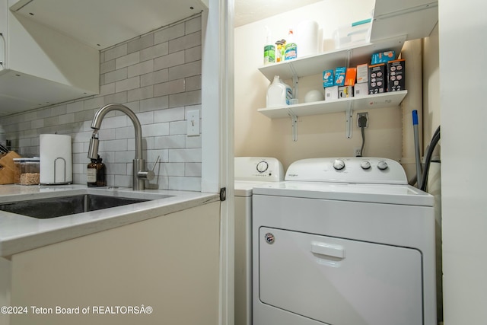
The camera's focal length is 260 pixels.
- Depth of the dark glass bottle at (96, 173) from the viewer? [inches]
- Roughly 60.0 in
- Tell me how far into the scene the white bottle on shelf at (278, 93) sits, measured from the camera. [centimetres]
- Roughly 213.6 cm
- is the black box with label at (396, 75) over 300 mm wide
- Nope
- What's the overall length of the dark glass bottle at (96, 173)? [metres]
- Roughly 0.179 m
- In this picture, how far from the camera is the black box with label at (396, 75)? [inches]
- Roughly 68.5 in
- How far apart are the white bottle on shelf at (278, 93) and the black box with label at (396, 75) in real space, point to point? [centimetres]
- Roughly 83.4 cm
